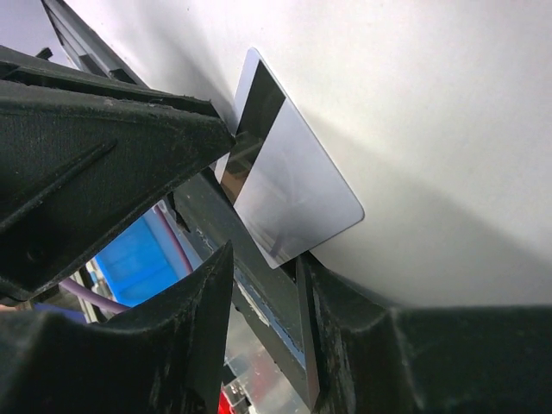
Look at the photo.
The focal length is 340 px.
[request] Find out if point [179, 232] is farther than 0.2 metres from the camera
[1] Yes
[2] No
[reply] 1
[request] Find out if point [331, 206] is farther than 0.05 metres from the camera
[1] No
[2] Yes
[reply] 2
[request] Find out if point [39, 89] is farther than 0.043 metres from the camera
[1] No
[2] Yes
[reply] 2
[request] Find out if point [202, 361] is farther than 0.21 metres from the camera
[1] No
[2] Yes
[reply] 1
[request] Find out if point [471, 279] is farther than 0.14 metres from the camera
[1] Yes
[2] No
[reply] 2
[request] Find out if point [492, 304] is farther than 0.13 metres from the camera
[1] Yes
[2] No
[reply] 2
